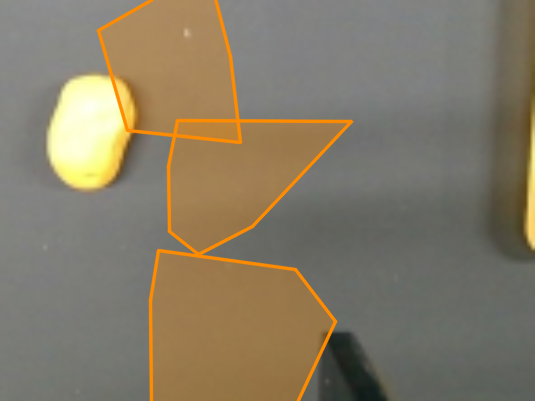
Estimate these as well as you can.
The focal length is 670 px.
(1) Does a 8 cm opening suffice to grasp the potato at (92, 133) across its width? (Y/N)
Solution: Y
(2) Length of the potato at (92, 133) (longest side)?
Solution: Roughly 9.3 cm at its longest.
